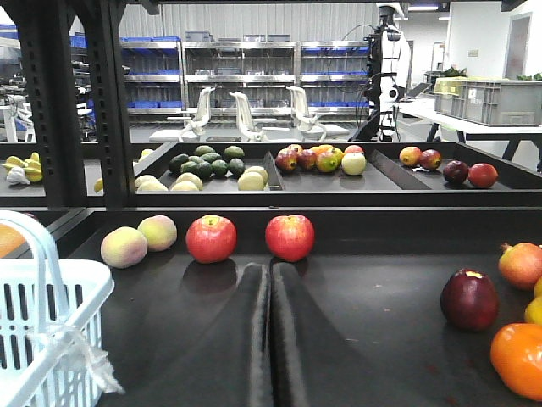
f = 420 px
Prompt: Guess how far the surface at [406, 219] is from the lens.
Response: 92.0 cm

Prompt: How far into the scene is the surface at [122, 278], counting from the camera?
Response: 76.9 cm

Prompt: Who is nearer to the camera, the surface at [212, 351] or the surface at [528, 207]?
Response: The surface at [212, 351]

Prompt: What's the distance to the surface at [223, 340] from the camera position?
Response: 7.8 cm

